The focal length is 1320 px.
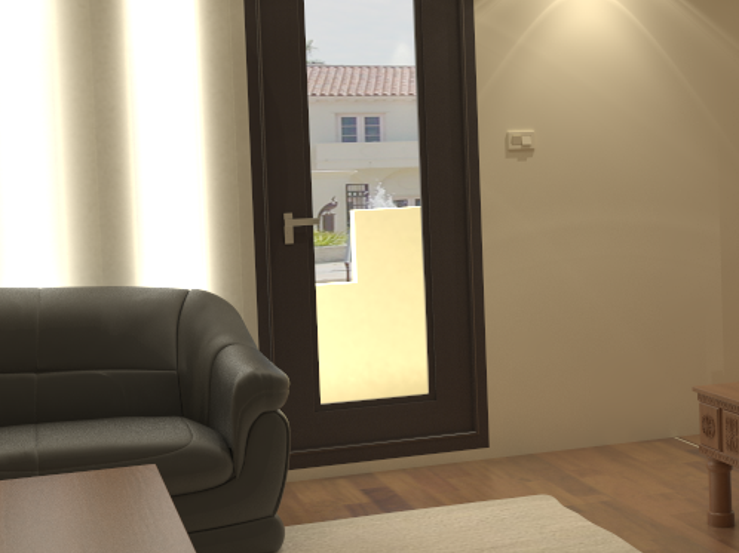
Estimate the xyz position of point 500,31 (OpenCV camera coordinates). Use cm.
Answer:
(58, -109, 580)

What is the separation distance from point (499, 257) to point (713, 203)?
3.63 feet

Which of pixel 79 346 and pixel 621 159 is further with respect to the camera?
pixel 621 159

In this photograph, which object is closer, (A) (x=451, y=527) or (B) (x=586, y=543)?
(B) (x=586, y=543)

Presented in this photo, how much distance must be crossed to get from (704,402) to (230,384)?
1.67 m

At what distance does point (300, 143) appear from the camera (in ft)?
18.5

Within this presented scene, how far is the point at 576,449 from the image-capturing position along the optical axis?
19.7 ft

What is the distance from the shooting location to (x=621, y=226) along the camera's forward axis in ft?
19.7

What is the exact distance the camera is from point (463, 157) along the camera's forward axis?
5813mm

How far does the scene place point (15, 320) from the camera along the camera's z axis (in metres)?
4.99

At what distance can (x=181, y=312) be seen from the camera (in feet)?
17.1

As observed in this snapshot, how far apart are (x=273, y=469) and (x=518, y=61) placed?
226 cm

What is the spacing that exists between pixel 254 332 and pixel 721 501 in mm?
2068

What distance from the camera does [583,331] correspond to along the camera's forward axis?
6.00 meters

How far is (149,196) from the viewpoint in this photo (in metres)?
5.46

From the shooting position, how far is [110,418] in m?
4.88

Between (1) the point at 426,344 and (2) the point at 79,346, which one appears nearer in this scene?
(2) the point at 79,346

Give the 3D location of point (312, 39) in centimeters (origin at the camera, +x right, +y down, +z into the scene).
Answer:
(-24, -102, 565)

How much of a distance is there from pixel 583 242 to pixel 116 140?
2107mm

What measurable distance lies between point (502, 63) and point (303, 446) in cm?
189

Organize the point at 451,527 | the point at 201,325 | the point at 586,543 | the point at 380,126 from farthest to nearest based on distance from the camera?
1. the point at 380,126
2. the point at 201,325
3. the point at 451,527
4. the point at 586,543

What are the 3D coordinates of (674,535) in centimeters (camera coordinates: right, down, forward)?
(107, 91, 457)

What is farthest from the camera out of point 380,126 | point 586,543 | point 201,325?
point 380,126
